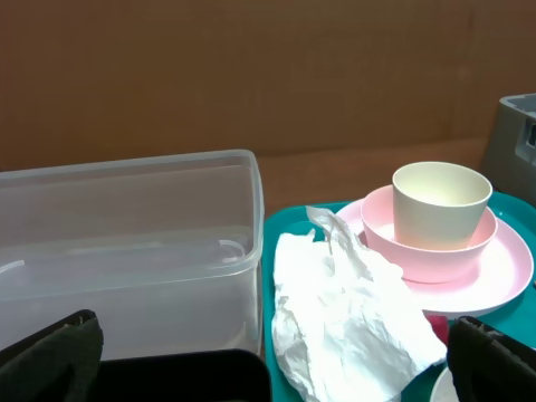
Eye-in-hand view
Prompt: To end up at the white napkin at <356, 342>, should the pink plate at <468, 296> be nudged left or right?
Response: left

Prompt: The teal tray at <527, 318> doesn't move. Which way, right or left, does the white napkin at <356, 342> need to travel in the image to reach it?
Response: right

